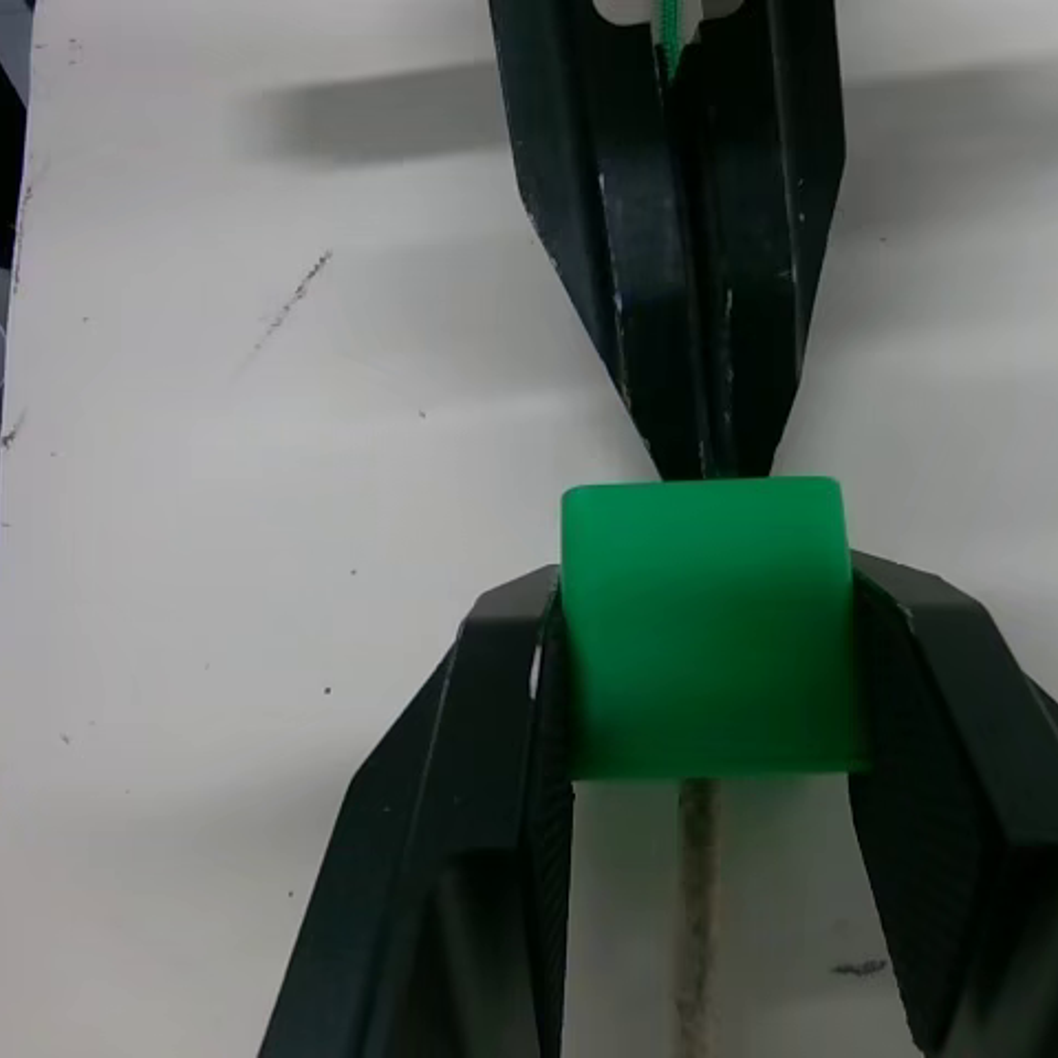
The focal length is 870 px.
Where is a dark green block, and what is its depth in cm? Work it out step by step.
Location: (708, 629)
Edges: (703, 481), (719, 776)
Size in the image = √((719 - 703)² + (776 - 481)²) = 295 px
Physical size ≈ 2.7 cm
Distance = focal length · physical size / size in the image = 870 · 2.7 / 295 = 8.0 cm
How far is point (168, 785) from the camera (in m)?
0.103
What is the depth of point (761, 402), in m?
0.091
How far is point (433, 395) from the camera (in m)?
0.118
